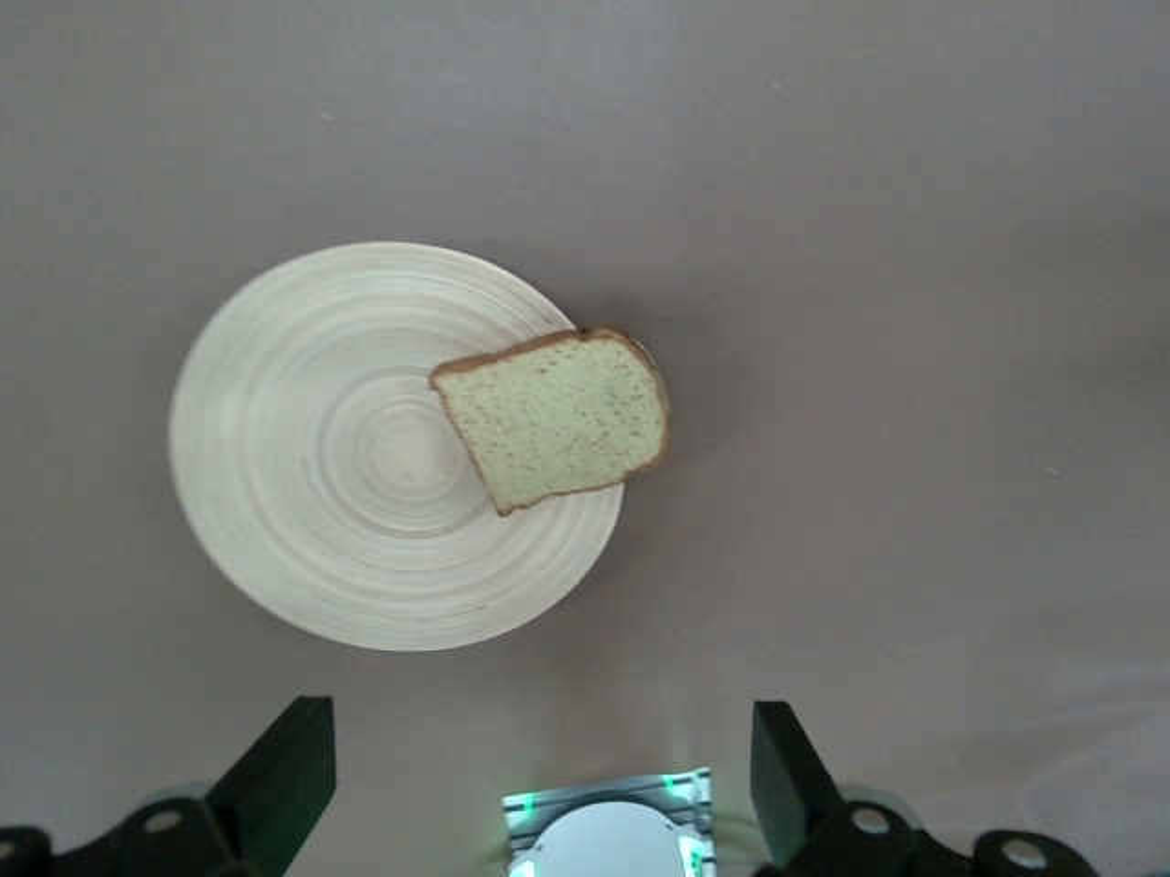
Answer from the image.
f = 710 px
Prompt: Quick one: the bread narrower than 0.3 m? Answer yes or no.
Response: Yes

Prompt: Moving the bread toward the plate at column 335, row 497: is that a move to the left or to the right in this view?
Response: left

